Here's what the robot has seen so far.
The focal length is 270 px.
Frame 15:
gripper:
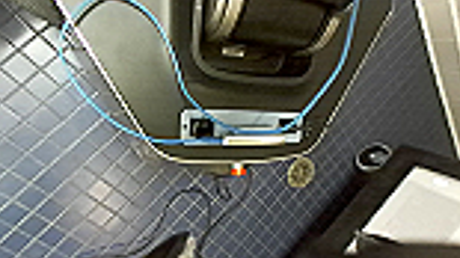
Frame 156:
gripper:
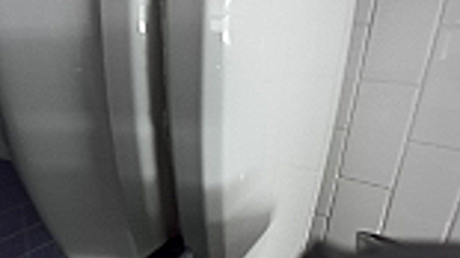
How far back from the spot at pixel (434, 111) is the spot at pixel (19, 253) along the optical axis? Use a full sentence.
The distance from the camera to the spot at pixel (19, 253) minus the distance to the spot at pixel (434, 111) comes out to 8.6 cm.
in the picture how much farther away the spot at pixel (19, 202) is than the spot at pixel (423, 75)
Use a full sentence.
Along the optical axis, the spot at pixel (19, 202) lies beyond the spot at pixel (423, 75) by 7.3 cm.
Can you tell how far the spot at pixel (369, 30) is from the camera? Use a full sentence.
The depth of the spot at pixel (369, 30) is 42.0 cm.
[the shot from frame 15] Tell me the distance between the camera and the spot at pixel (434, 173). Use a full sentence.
Along the camera's viewing axis, the spot at pixel (434, 173) is 80.6 cm out.
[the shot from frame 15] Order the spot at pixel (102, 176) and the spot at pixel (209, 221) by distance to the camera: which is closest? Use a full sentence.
When the spot at pixel (102, 176) and the spot at pixel (209, 221) are compared by distance to the camera, the closer is the spot at pixel (102, 176).
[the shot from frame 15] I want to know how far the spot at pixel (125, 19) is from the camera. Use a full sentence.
The spot at pixel (125, 19) has a depth from the camera of 33.5 cm.
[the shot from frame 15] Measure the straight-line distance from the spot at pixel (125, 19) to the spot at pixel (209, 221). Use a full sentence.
Measured point to point, the spot at pixel (125, 19) and the spot at pixel (209, 221) are 65.5 cm apart.
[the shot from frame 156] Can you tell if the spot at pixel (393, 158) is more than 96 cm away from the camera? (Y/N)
N
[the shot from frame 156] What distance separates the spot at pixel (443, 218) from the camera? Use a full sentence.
The distance between the lens and the spot at pixel (443, 218) is 39.6 cm.
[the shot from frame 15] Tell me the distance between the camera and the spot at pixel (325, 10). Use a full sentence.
The depth of the spot at pixel (325, 10) is 35.1 cm.
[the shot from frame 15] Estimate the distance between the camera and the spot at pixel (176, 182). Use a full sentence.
Measured from the camera, the spot at pixel (176, 182) is 75.3 cm away.
